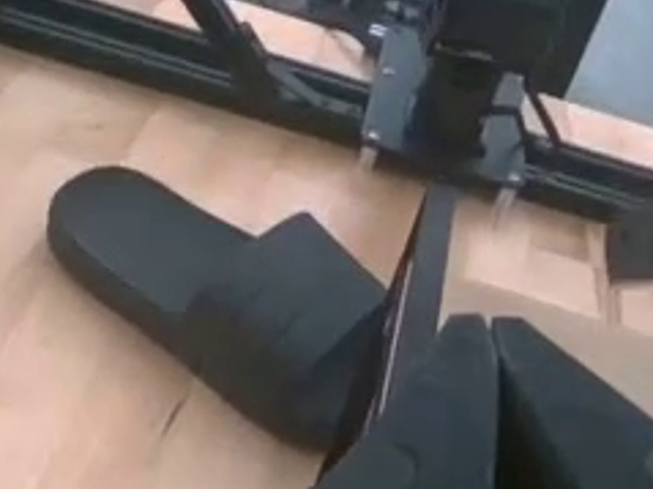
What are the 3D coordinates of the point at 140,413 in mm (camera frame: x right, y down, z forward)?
(-87, 80, 429)

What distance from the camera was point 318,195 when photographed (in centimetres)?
60.4

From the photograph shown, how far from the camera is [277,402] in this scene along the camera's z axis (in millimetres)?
424

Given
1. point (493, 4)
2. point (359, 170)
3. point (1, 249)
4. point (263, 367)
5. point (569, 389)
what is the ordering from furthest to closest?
point (359, 170) > point (493, 4) > point (1, 249) > point (263, 367) > point (569, 389)

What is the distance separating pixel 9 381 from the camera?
426 millimetres

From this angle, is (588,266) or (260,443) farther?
(588,266)

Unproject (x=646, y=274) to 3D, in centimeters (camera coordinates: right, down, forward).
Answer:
(9.1, 0.9, 24.6)

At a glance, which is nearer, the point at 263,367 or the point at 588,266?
the point at 263,367

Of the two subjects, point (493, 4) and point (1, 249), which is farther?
point (493, 4)

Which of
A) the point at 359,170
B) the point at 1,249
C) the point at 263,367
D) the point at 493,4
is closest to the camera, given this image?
the point at 263,367

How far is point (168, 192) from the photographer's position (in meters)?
0.514

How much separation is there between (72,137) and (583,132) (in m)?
0.431

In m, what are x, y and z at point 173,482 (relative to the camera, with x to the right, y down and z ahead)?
(-0.067, 0.106, 0.404)

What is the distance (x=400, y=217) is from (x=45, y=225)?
0.752ft

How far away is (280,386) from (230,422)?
3.5cm

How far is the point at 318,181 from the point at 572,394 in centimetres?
53.7

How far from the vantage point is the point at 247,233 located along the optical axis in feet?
1.662

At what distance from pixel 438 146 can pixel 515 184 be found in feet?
0.206

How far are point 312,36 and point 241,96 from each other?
0.530 ft

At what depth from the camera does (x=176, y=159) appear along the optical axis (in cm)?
59.4

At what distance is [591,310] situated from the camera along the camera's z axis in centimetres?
58.2

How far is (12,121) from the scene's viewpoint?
0.582m

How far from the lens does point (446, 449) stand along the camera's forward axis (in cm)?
7.2
